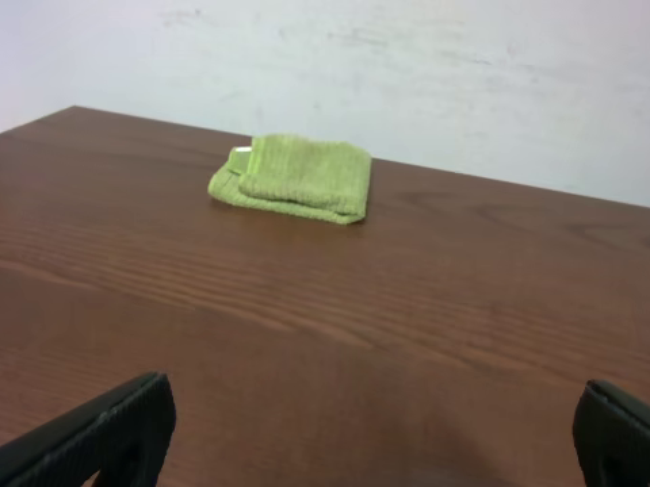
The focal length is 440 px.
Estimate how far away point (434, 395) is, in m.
0.30
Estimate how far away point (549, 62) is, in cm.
54.4
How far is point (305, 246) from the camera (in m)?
0.42
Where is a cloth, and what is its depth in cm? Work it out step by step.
Pixel: (301, 176)
Endpoints: (226, 162), (368, 187)
Size in pixels = √((368 - 226)² + (187 - 162)²) = 144 px
Real size ≈ 16.0 cm
Depth = focal length × real size / size in pixels = 440 × 16.0 / 144 = 48.9 cm
